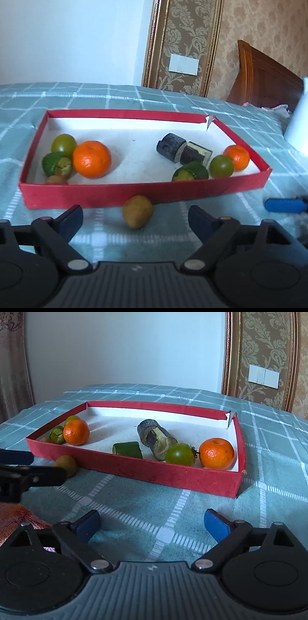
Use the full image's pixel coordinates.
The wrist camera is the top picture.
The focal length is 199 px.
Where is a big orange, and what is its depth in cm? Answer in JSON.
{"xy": [92, 159], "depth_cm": 20.4}
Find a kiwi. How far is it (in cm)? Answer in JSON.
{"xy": [138, 211], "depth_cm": 16.5}
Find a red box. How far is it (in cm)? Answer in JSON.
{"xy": [142, 189], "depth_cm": 18.1}
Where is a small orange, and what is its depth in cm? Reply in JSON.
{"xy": [236, 157], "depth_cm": 26.3}
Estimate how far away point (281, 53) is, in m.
1.163
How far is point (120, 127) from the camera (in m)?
0.338
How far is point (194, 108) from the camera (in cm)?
54.1
